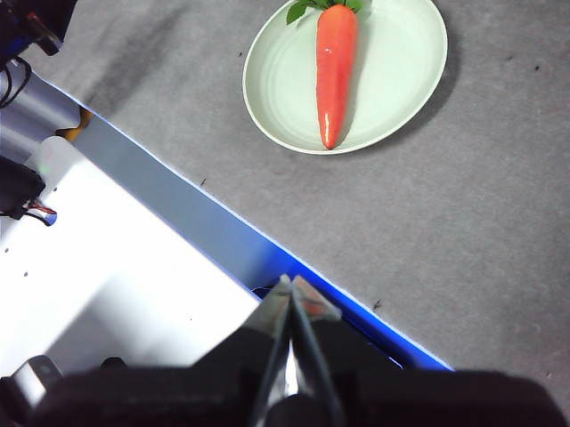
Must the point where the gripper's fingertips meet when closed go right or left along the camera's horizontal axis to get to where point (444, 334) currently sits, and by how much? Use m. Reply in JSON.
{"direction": "right", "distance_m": 0.116}

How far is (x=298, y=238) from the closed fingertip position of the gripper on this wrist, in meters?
0.234

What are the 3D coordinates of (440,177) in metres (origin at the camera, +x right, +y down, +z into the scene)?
(0.127, -0.030, 0.344)

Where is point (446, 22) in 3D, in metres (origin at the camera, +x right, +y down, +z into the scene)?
(0.148, -0.182, 0.388)

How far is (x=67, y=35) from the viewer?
571mm

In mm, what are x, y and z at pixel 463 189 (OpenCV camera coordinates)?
(142, -19, 334)

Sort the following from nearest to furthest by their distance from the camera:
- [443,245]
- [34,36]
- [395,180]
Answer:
[443,245] < [395,180] < [34,36]

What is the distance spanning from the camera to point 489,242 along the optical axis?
0.316 meters

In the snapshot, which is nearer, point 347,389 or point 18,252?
point 347,389

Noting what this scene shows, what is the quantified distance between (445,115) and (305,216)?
15.5 cm

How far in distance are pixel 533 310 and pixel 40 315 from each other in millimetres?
472

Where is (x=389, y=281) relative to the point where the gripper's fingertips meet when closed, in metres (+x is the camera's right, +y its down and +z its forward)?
(0.081, 0.031, 0.198)

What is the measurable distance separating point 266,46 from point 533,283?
33.3 cm

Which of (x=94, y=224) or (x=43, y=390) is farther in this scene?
(x=94, y=224)

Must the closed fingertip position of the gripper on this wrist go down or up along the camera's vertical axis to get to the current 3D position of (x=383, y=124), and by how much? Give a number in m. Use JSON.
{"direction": "up", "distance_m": 0.107}

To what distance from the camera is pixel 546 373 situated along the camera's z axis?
0.917 ft

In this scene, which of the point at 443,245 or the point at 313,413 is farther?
the point at 443,245

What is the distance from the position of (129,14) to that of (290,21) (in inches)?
9.89

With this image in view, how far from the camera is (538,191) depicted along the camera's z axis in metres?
0.315

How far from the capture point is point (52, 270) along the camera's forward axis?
17.90 inches

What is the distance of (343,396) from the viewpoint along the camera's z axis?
0.220 ft

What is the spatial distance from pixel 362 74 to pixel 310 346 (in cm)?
35.4

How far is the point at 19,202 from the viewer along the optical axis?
0.494 meters

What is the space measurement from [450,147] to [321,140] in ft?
0.379

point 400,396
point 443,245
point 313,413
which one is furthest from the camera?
point 443,245

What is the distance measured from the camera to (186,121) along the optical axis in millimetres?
453

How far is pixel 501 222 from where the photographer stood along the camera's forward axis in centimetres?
31.7
